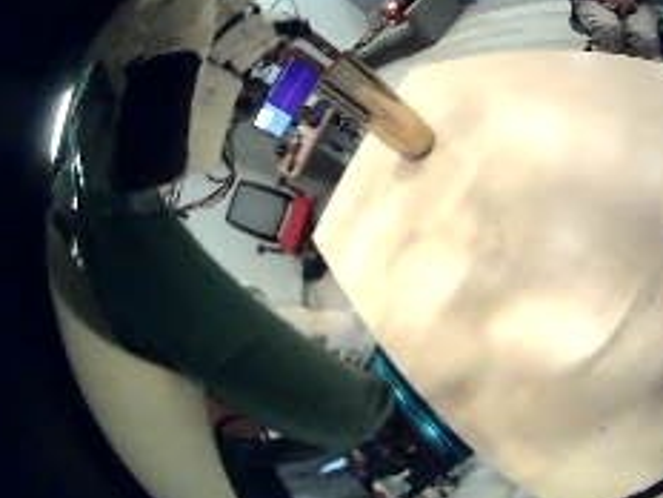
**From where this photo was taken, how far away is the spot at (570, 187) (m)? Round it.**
0.16

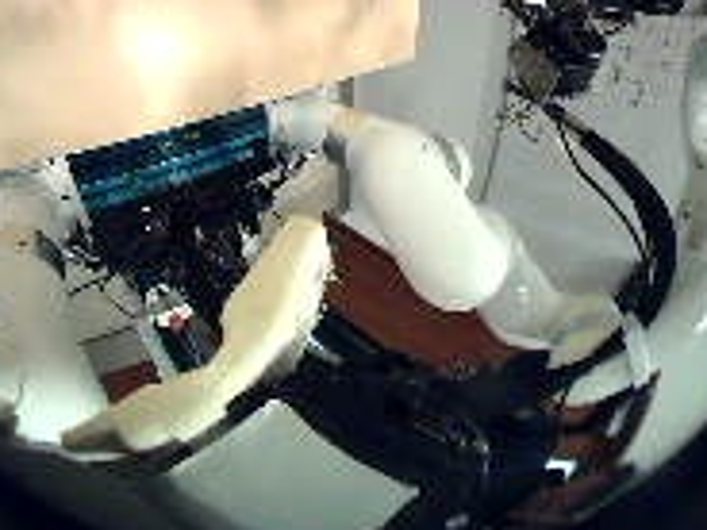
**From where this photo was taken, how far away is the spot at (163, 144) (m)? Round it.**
0.37

